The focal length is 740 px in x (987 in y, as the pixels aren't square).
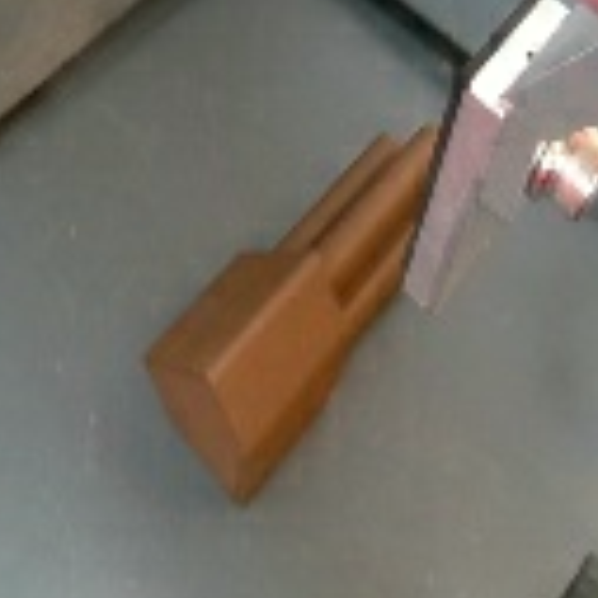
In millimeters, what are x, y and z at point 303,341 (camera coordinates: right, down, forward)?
(1, 8, 196)

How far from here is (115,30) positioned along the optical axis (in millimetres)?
283

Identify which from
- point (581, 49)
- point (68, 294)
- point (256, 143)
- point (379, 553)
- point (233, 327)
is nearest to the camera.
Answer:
point (581, 49)

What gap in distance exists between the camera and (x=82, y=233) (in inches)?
9.53

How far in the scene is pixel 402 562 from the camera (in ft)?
0.690

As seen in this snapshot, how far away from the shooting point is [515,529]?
8.61 inches

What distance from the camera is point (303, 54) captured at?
29.0 centimetres

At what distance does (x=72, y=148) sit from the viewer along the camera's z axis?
0.257m

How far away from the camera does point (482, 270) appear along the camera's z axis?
0.255 metres

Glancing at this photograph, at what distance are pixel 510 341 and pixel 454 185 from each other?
0.136 m

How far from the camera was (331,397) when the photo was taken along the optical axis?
228 mm

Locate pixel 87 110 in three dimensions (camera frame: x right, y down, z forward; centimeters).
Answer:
(-7.9, -5.3, 26.5)

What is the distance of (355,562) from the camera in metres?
0.208

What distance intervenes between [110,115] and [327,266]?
0.106 metres

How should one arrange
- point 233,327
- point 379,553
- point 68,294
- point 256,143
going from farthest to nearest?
1. point 256,143
2. point 68,294
3. point 379,553
4. point 233,327

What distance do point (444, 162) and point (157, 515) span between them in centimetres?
12.4

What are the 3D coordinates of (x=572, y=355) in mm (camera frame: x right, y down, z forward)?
(85, 13, 245)

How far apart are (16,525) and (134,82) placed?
0.132m

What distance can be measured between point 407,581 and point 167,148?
5.32 inches

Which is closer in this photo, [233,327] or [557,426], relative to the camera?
[233,327]

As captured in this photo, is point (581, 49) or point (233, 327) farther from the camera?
point (233, 327)

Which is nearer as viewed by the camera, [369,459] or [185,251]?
[369,459]

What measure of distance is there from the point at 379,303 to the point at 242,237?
0.050 metres
